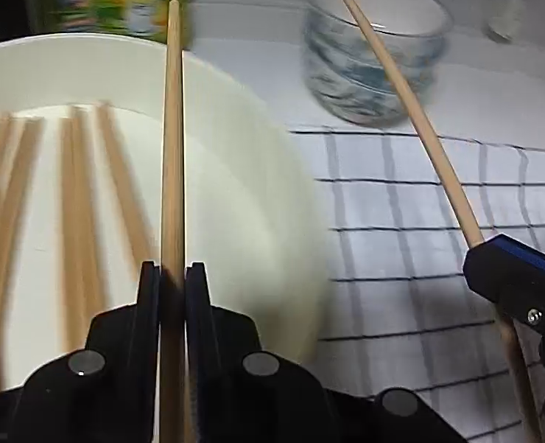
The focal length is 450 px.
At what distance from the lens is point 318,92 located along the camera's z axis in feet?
1.187

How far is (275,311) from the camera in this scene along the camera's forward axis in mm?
251

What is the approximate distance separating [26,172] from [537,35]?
573 mm

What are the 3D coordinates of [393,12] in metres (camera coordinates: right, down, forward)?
(0.114, -0.176, 0.358)

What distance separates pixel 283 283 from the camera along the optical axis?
0.252m

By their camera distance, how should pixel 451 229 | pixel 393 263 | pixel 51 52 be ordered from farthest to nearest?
pixel 451 229 → pixel 393 263 → pixel 51 52

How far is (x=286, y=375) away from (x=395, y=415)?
0.021m

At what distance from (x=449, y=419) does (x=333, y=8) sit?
319 millimetres

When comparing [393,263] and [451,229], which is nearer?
[393,263]

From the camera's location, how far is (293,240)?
247 millimetres

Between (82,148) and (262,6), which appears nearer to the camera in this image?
(82,148)

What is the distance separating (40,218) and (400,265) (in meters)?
0.241

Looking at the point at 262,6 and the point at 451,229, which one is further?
the point at 262,6

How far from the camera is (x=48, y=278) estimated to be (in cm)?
23.0

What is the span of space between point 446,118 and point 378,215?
160mm

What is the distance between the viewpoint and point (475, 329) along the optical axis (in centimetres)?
29.5

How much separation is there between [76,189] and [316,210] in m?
0.146

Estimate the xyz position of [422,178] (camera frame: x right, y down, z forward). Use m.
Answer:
(0.122, -0.032, 0.351)

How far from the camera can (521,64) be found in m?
0.487

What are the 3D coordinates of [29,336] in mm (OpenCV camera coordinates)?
(-125, 65, 210)

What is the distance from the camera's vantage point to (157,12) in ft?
1.162

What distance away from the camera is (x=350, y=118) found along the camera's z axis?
14.46 inches

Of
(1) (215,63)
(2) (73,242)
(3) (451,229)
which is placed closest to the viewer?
(2) (73,242)
